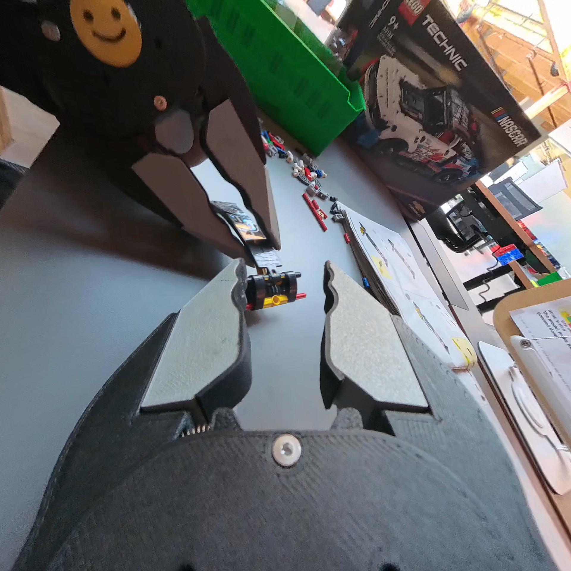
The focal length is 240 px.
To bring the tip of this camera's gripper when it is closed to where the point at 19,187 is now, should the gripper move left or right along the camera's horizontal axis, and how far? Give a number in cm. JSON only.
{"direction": "left", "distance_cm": 15.3}

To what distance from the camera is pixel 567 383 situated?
32.2cm

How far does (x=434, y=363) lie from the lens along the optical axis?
73 millimetres

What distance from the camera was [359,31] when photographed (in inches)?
18.89

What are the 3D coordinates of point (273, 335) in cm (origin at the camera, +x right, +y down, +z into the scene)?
(-1.0, 4.0, 19.2)

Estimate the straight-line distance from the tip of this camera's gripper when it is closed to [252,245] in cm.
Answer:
3.9

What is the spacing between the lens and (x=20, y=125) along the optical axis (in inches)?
33.88

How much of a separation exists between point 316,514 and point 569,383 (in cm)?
47.8

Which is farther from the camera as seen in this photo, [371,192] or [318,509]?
[371,192]

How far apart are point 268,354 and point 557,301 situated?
0.46 m

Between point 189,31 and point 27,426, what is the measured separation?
191mm

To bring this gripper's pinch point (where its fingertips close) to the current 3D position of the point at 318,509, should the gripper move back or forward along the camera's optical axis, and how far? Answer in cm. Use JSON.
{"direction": "back", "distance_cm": 11.1}

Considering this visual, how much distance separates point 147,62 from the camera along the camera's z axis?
11.5cm

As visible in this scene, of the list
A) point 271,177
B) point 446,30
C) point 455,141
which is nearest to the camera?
point 271,177

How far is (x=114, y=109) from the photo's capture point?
4.65 inches

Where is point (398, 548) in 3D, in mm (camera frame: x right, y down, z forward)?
(18, 42, 38)

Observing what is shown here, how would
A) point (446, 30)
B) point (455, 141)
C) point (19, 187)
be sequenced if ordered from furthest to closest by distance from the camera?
point (455, 141) → point (446, 30) → point (19, 187)

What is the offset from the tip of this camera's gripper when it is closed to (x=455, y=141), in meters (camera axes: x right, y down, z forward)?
(0.379, -0.307, 0.380)

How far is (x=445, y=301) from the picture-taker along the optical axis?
48.5cm

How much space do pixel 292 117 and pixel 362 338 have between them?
0.43 metres

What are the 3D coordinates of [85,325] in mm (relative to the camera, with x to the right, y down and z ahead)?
(-105, 21, 126)

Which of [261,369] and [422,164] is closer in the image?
[261,369]

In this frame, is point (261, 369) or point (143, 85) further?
point (261, 369)

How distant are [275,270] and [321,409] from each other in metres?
0.11

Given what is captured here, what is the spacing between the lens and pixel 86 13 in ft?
0.34

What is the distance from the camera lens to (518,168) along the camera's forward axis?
3.04 meters

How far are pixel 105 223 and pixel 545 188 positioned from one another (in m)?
5.08
